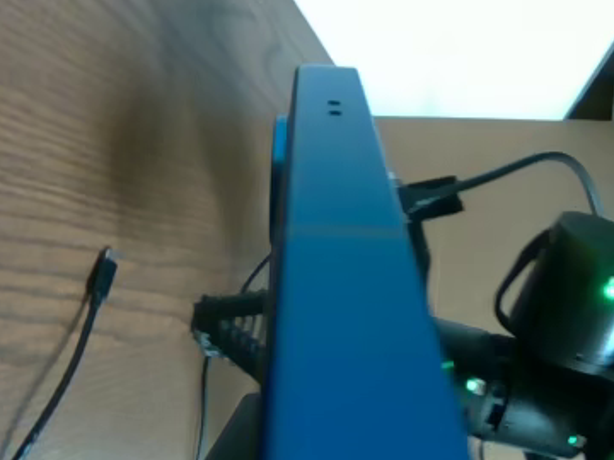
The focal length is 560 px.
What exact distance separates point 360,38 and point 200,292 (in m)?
0.424

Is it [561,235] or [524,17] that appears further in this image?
[524,17]

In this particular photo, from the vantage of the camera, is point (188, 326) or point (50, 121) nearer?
point (50, 121)

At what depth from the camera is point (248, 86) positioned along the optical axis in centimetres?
51.8

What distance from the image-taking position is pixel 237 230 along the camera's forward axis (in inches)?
20.77

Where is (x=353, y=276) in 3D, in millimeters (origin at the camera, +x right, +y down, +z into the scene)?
(6, 6, 75)

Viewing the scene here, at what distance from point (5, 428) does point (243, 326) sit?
12.7cm

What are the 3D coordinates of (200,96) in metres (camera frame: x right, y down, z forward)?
(-0.083, -0.104, 0.431)

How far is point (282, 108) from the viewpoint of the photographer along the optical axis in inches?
24.22

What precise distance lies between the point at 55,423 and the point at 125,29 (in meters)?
0.230

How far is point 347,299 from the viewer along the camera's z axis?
7.1cm

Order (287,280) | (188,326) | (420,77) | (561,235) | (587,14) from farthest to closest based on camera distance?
(420,77) > (587,14) > (188,326) > (561,235) > (287,280)

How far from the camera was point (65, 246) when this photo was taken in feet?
0.981

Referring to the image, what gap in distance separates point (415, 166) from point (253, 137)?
56.4 cm

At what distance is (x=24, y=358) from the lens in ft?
0.913

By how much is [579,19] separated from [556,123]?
1.303 feet

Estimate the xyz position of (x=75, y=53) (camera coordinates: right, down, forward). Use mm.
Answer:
(-122, -93, 292)

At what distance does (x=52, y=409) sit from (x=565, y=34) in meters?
0.659

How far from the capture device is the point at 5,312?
0.867 ft

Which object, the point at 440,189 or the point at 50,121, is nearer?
the point at 50,121

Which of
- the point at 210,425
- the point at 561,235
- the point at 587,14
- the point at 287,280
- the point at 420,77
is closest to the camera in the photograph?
the point at 287,280

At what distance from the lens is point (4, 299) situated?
0.262 m

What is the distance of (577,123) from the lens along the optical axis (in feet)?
3.185
